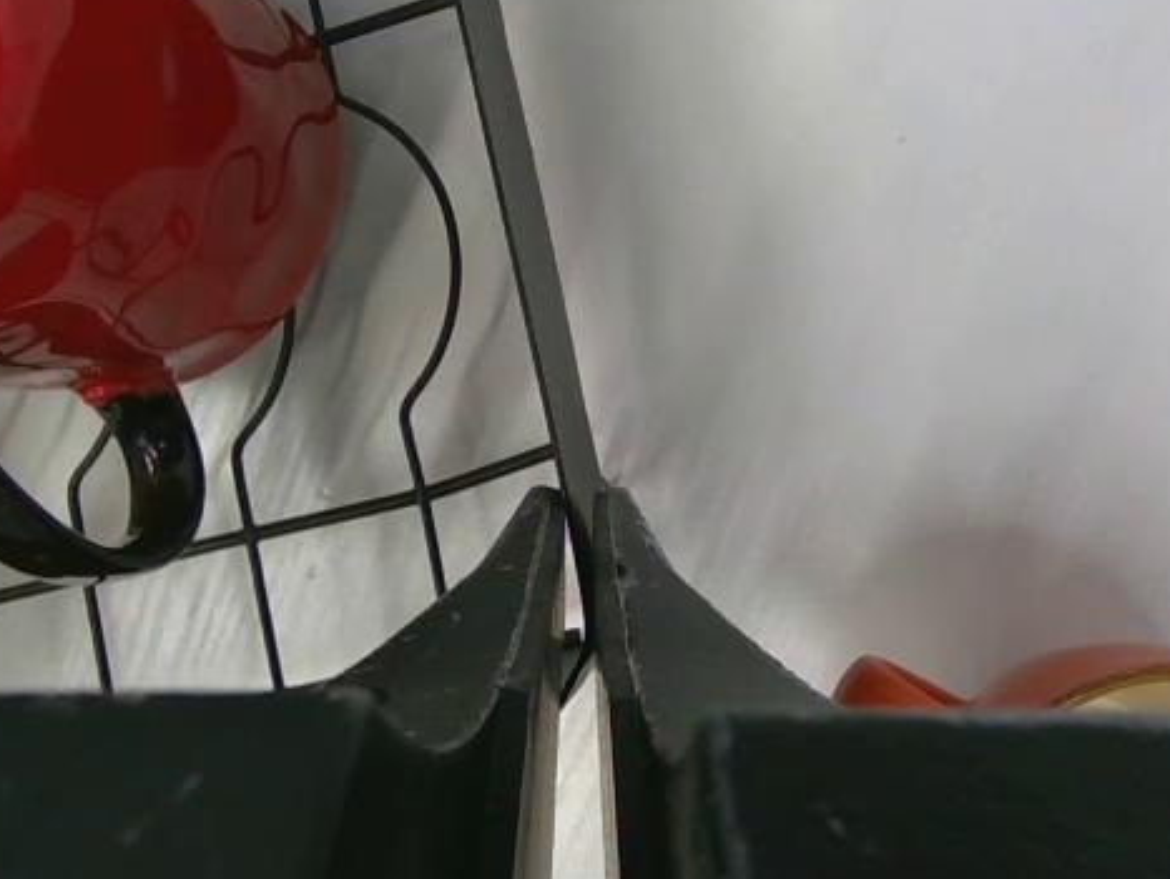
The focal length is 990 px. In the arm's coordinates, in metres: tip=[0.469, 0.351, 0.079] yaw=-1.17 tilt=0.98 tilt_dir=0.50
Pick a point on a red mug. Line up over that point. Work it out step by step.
Red mug: pixel (71, 139)
Spot straight below the gripper: (623, 498)
Gap right in the image ~ -0.056 m
Gap up in the image ~ 0.045 m
Image right, in the arm's axes = (cos(yaw), sin(yaw)) = (cos(-1.17), sin(-1.17)) = (0.390, -0.921)
Image up, in the arm's axes = (-sin(yaw), cos(yaw)) = (0.921, 0.390)
Move = gap right * image right + gap up * image up = -0.056 * (0.390, -0.921) + 0.045 * (0.921, 0.390) = (0.020, 0.069) m
Target = tip + move = (0.469, 0.351) + (0.020, 0.069) = (0.489, 0.420) m
Distance to move = sqrt(0.020**2 + 0.069**2) = 0.072 m
Already lined up (within 0.02 m)? 0.072 >= 0.02, so no
